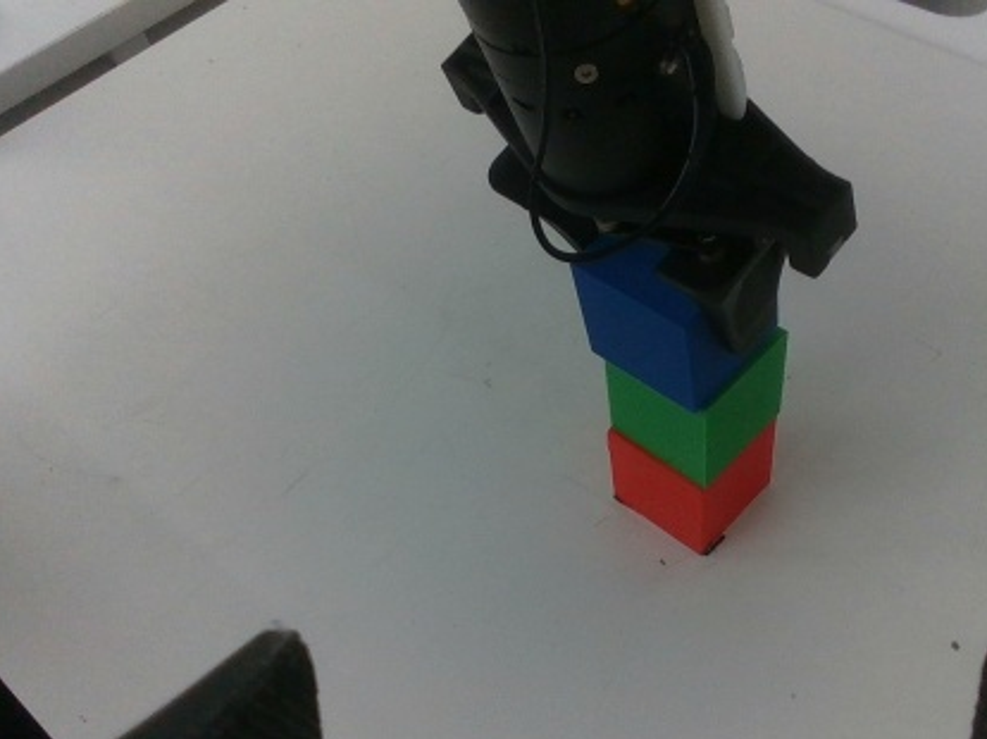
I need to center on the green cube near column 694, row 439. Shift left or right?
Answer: right
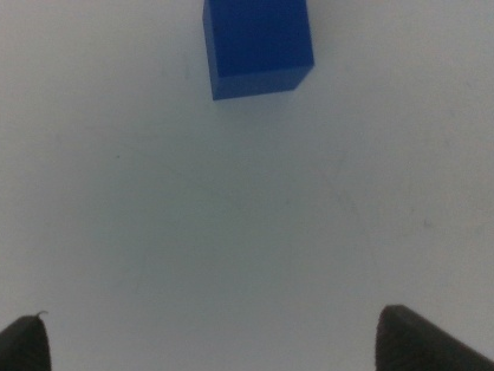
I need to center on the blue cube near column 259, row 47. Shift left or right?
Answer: right
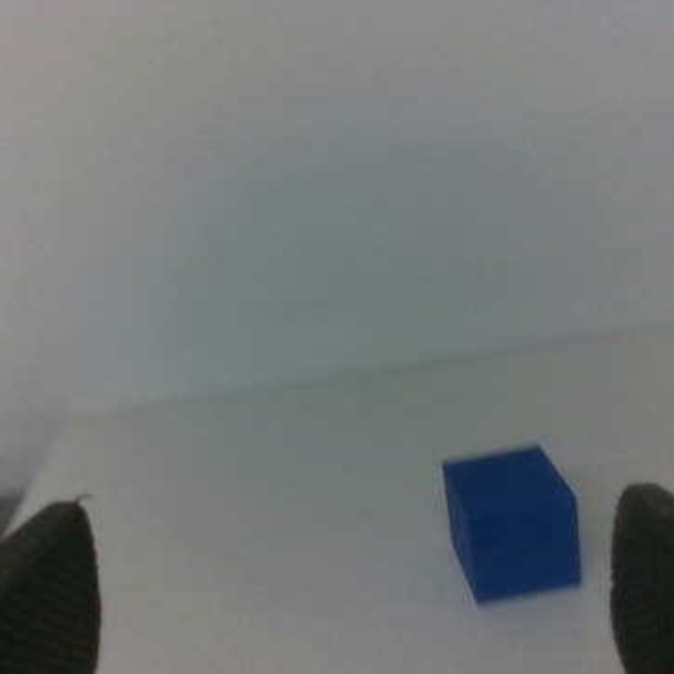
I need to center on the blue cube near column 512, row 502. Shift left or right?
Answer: right
